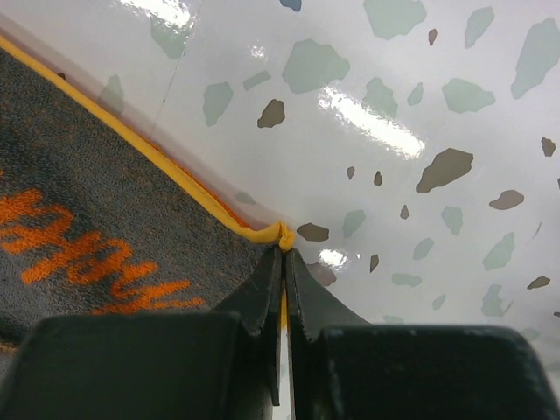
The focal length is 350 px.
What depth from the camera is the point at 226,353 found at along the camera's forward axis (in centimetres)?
3.2

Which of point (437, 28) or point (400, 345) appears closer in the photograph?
point (400, 345)

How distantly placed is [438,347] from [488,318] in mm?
166

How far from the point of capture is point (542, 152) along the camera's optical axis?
0.139 m

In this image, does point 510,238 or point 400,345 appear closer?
point 400,345

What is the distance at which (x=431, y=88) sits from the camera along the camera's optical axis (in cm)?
12.9

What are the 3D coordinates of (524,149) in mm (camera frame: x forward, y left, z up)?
(138, -97, 27)

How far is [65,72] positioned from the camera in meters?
0.125

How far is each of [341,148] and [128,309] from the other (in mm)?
117

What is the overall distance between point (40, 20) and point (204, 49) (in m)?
0.057

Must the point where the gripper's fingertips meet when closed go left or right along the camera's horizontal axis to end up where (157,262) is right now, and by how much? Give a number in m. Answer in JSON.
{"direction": "left", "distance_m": 0.054}

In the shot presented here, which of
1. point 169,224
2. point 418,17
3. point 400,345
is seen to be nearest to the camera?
point 400,345

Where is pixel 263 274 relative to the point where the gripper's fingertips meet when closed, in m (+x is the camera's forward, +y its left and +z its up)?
(-0.040, 0.006, -0.001)

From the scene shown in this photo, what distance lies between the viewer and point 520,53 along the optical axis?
0.126 m

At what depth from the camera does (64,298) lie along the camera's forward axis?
0.492ft

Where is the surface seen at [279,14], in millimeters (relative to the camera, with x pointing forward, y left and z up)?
(119, 3, 70)

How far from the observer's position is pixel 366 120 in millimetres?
133

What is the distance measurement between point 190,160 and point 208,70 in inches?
1.37

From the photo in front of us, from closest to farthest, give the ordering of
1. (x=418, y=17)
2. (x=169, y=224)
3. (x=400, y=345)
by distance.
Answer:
(x=400, y=345)
(x=418, y=17)
(x=169, y=224)

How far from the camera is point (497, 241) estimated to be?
6.03 inches

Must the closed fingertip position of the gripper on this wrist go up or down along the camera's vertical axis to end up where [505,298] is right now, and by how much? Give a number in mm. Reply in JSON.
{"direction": "down", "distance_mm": 22}

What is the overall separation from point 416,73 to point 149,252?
0.421ft

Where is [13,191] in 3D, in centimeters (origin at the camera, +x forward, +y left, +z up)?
(13.5, 10.8, 1.0)

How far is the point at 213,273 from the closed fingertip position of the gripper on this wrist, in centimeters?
3.1

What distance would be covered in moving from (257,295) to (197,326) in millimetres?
60

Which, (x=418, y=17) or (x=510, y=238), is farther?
(x=510, y=238)

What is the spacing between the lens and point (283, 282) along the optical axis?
113mm
